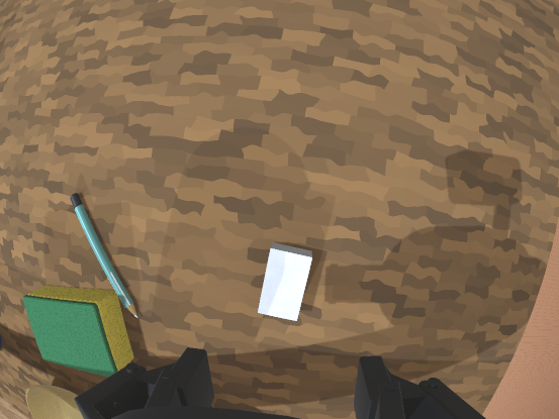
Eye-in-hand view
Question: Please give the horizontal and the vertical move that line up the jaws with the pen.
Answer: left: 17 cm; up: 2 cm

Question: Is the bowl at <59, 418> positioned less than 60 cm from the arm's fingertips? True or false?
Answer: true

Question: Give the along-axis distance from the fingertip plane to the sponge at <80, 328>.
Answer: approx. 8 cm

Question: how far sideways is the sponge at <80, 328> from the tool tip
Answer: left: 19 cm

